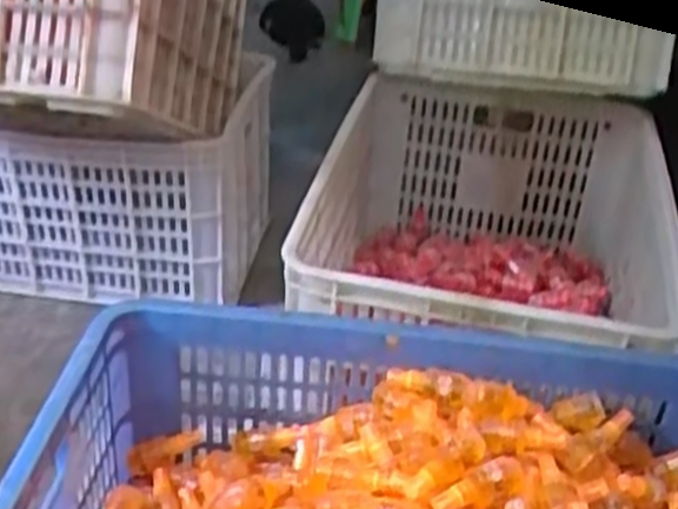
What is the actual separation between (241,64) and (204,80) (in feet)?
0.581

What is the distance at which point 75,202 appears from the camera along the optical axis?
1296 mm

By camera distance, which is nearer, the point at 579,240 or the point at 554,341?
the point at 554,341

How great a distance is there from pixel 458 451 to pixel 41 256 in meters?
0.792

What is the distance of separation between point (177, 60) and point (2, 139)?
0.250 metres

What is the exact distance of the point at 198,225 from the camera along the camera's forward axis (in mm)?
1305

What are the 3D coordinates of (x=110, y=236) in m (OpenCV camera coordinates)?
(-0.323, -0.026, 1.305)

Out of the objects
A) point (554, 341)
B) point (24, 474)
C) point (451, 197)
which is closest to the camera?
point (24, 474)

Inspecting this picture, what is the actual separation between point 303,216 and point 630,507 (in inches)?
17.79

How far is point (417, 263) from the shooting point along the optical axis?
4.307ft

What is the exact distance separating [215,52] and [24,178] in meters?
0.323

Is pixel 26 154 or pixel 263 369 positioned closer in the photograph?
pixel 263 369

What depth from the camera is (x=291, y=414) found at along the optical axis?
918mm

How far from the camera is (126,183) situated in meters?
1.262

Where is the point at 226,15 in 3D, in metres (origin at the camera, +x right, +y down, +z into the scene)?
(-0.167, -0.353, 1.376)

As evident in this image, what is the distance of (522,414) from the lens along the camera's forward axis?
2.741ft

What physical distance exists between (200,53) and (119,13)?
0.280 m

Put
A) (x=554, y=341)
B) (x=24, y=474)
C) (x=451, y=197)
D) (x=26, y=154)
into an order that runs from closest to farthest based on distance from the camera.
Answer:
(x=24, y=474) < (x=554, y=341) < (x=26, y=154) < (x=451, y=197)

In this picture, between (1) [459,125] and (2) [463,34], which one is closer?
(2) [463,34]

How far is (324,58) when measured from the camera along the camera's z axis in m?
2.499

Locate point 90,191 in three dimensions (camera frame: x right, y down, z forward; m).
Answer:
(-0.352, -0.089, 1.308)

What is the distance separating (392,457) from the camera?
2.595 feet

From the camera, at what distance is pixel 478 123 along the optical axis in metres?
1.413
